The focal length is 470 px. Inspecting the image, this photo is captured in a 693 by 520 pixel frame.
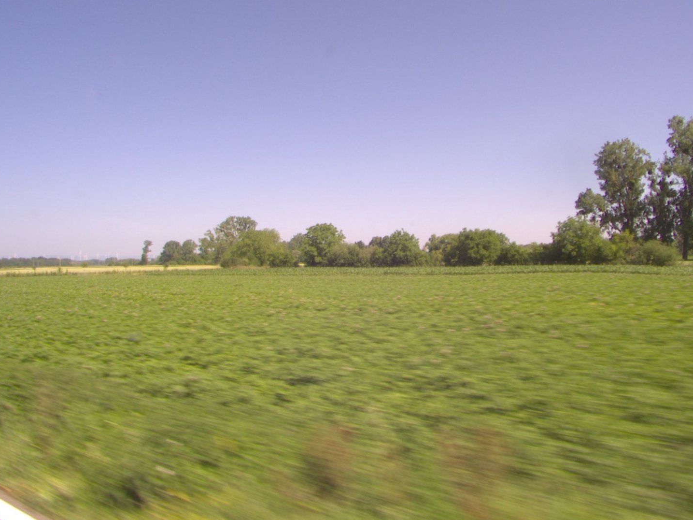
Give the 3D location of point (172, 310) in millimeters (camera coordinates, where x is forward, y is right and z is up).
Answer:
(18729, -6688, -1872)

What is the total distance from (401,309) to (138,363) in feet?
37.2

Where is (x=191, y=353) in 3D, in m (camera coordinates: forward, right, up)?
(8.46, -2.69, -1.57)

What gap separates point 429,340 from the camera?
33.4 feet

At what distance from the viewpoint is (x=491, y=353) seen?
8.15 metres

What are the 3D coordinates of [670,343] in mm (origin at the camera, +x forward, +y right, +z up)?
(8685, 6162, -1535)

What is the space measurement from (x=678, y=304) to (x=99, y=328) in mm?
18368

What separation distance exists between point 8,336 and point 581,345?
12480mm

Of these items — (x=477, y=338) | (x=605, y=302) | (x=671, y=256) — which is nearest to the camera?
(x=477, y=338)

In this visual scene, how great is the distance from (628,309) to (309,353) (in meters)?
11.7

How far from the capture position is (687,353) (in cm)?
751

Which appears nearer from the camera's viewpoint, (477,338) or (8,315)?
(477,338)

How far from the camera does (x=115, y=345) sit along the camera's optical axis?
392 inches

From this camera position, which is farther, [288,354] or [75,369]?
[288,354]

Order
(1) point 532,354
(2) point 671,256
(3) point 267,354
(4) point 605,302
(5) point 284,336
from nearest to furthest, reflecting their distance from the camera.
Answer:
(1) point 532,354, (3) point 267,354, (5) point 284,336, (4) point 605,302, (2) point 671,256

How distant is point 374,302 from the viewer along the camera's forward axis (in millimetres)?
21669

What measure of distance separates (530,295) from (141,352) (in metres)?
17.9

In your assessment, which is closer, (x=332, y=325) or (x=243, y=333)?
(x=243, y=333)

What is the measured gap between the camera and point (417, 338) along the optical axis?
10131mm

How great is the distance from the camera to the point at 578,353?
7626mm

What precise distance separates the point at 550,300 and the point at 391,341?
11.2 meters

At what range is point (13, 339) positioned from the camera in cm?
1074

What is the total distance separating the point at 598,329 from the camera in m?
10.1
